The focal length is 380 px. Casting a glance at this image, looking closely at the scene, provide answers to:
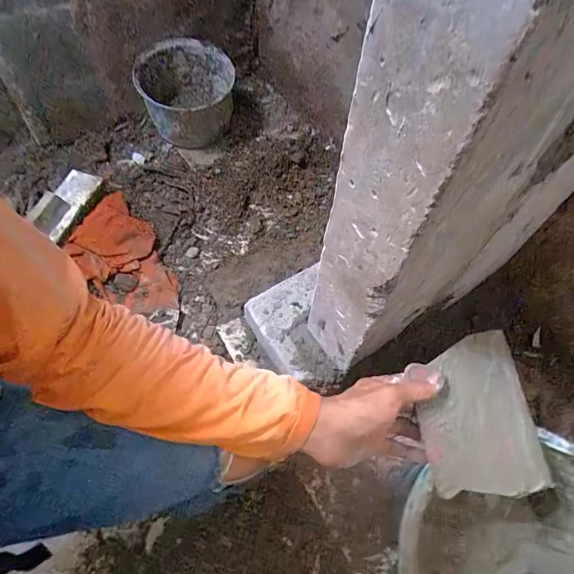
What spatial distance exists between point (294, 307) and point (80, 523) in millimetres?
420

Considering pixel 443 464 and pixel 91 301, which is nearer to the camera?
pixel 91 301

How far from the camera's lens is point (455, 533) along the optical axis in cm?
50.5

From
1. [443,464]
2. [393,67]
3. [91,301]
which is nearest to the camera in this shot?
[393,67]

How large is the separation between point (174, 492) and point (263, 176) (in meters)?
0.742

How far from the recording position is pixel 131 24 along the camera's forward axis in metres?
0.908

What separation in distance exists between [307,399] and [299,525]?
1.118 feet

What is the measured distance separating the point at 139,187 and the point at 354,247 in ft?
2.395

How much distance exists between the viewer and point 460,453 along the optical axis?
16.26 inches

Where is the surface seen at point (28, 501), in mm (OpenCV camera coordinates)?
(-245, 204, 363)

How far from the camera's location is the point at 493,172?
0.290 metres

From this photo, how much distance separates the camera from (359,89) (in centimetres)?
26.7

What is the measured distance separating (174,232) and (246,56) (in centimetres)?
63.7

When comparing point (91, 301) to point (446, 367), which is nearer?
point (91, 301)

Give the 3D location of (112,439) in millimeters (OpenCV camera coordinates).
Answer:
(-174, 152, 381)

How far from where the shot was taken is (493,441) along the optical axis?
0.417 m

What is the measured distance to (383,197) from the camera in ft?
1.001

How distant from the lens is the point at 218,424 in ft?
1.182

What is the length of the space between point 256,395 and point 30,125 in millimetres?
964

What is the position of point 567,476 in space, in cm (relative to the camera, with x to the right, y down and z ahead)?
(34.0, 23.0, 46.4)

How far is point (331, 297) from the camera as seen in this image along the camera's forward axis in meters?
0.491

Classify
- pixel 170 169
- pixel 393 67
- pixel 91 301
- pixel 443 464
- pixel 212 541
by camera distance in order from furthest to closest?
pixel 170 169
pixel 212 541
pixel 443 464
pixel 91 301
pixel 393 67

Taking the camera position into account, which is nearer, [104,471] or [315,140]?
[104,471]
